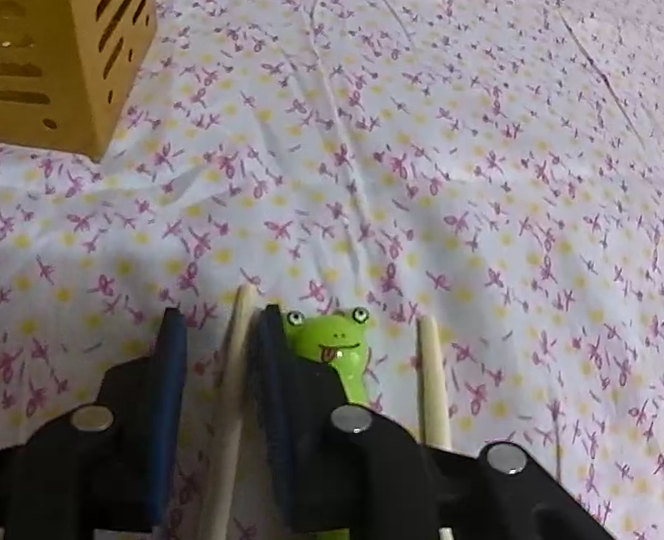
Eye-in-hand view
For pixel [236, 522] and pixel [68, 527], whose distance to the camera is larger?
Pixel [236, 522]
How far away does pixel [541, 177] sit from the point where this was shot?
About 17.0 centimetres
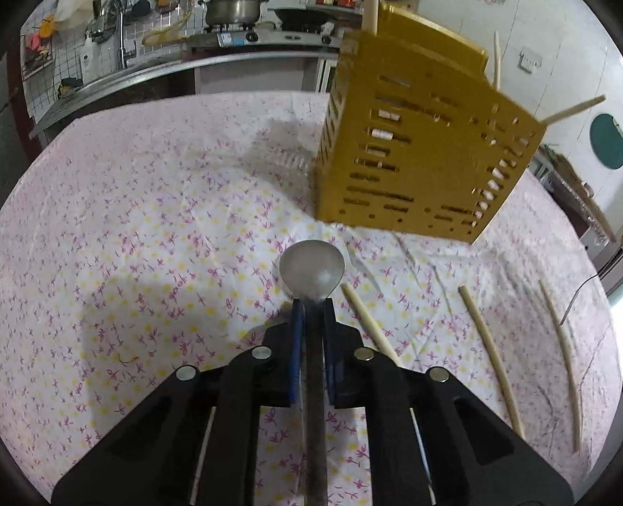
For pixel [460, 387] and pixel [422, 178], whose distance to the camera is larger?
Pixel [422, 178]
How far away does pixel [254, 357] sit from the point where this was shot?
About 7.6 centimetres
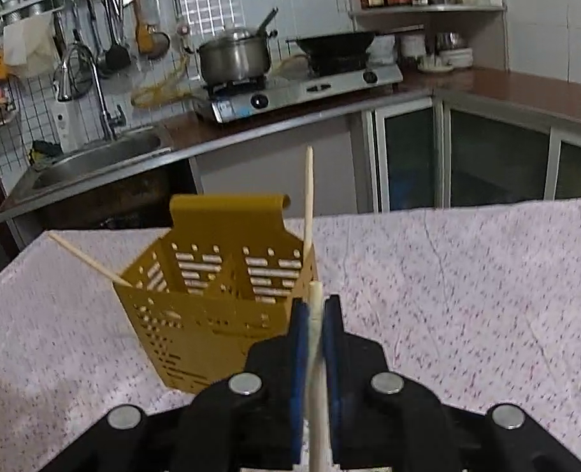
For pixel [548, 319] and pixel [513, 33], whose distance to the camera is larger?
Pixel [513, 33]
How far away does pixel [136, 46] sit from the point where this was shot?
About 129.0 centimetres
